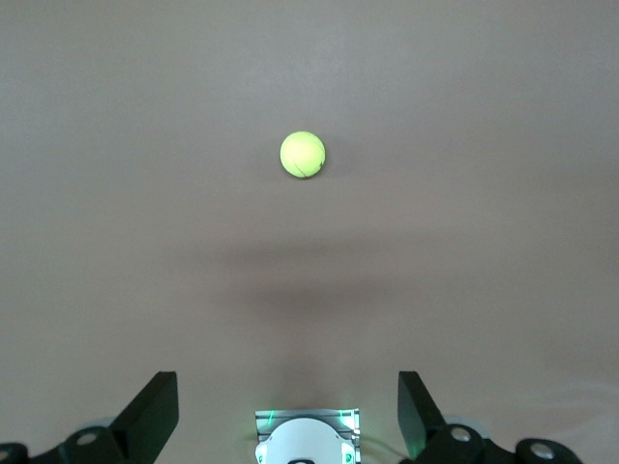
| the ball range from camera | 53.1 cm |
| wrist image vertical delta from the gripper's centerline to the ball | up by 14.3 cm |
